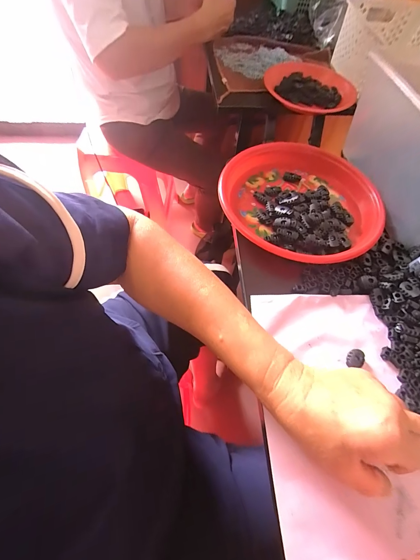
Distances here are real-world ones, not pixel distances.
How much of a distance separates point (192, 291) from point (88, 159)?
35.61 inches

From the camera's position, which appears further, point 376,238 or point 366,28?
point 366,28

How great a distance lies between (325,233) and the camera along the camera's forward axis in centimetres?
34.7

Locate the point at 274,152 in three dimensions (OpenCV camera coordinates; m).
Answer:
(0.111, -0.220, 0.439)

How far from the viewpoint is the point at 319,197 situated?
1.269ft

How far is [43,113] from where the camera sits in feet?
2.65

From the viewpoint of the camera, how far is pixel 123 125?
792 millimetres

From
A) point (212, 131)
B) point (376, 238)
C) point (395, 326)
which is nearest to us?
point (395, 326)

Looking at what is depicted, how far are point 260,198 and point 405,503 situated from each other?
0.38m

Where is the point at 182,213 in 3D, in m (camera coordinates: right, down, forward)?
(-0.161, -0.383, 1.476)

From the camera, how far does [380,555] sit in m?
0.20

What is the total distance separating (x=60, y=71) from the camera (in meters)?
0.67

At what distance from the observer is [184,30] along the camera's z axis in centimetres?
55.9

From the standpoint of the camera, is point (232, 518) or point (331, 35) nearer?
point (232, 518)

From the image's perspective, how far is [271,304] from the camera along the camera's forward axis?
0.31 m

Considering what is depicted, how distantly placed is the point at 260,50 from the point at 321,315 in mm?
720

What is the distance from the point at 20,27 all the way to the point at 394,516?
1019 millimetres

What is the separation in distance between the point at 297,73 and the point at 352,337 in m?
0.61

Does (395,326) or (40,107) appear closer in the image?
(395,326)

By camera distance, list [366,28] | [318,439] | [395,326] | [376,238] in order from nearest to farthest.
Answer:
1. [318,439]
2. [395,326]
3. [376,238]
4. [366,28]

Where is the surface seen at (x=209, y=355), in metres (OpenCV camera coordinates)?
(-0.002, 0.235, 0.789)

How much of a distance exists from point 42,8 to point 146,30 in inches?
7.90

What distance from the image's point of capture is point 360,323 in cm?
30.6
